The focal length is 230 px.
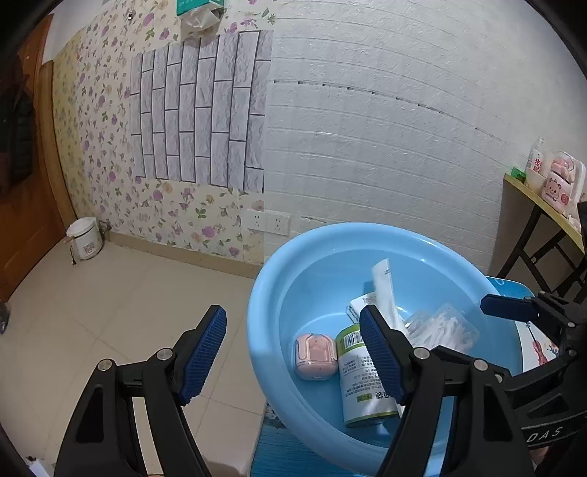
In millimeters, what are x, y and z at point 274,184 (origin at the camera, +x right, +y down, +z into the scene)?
(-67, -231, 779)

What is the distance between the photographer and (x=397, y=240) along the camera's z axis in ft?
0.834

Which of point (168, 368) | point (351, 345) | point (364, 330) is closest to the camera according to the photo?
point (168, 368)

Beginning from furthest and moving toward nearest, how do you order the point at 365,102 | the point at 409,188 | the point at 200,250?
the point at 200,250 > the point at 409,188 > the point at 365,102

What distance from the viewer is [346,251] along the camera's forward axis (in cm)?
25.1

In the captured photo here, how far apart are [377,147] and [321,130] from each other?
186 mm

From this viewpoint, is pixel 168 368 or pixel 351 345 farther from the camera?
pixel 351 345

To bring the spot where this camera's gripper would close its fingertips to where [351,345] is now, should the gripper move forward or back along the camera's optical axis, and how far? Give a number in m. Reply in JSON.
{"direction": "forward", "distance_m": 0.050}

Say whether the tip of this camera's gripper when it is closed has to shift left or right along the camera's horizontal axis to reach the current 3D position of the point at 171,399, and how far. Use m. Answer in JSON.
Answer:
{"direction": "left", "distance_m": 0.038}

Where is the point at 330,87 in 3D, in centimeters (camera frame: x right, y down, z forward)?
(11.3, -48.6, 54.5)

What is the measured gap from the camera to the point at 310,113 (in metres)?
0.609

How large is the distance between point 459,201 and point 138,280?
60.62 inches

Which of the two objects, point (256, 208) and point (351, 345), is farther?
point (256, 208)

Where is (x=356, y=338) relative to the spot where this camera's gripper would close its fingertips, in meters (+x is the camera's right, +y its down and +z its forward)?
(0.057, 0.045, 0.052)

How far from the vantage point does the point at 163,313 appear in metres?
0.896

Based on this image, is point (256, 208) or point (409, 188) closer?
point (409, 188)

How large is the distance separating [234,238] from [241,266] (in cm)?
15.6

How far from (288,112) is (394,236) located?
22.38 inches

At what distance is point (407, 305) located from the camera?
25.9 cm

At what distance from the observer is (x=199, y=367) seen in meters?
0.075

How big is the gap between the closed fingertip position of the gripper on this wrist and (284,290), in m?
0.060

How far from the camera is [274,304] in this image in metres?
0.169

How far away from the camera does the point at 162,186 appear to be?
2.860 ft

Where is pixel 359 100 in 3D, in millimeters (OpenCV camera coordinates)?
(201, -447, 551)

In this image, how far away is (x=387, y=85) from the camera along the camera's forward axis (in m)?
0.500

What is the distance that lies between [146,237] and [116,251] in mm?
334

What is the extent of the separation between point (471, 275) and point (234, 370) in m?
0.840
